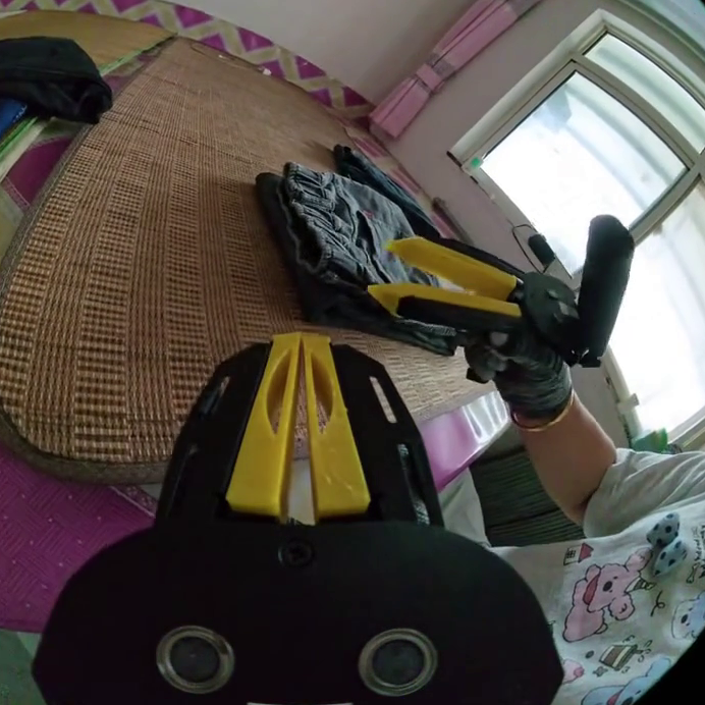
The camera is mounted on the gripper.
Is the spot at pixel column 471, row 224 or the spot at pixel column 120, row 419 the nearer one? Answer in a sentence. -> From the camera's viewpoint, the closer of the spot at pixel column 471, row 224 and the spot at pixel column 120, row 419 is the spot at pixel column 120, row 419.
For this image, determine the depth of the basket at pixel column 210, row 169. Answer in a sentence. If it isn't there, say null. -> null
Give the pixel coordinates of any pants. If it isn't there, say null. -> column 333, row 227
